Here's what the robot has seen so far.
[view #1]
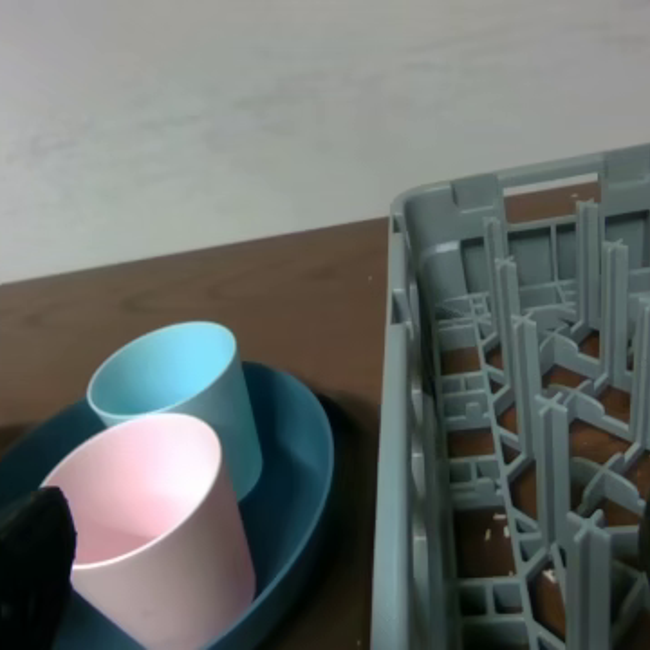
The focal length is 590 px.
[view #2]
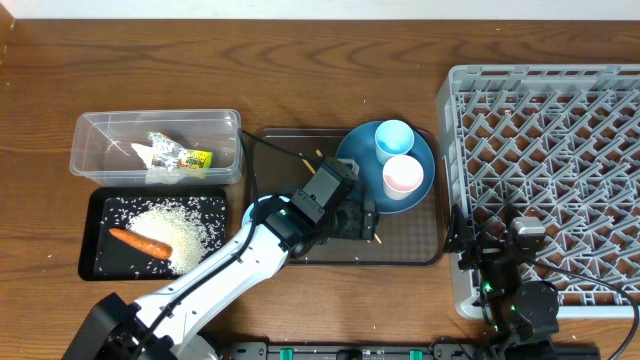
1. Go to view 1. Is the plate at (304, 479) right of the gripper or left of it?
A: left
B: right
A
